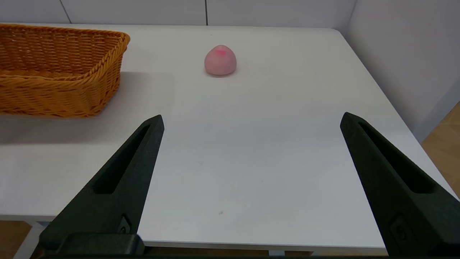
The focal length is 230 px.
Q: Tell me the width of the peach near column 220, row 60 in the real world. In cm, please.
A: 6.3 cm
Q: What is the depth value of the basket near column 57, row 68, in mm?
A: 469 mm
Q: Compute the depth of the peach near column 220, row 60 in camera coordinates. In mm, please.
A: 452 mm
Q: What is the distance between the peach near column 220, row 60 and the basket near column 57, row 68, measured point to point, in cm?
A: 33.5 cm
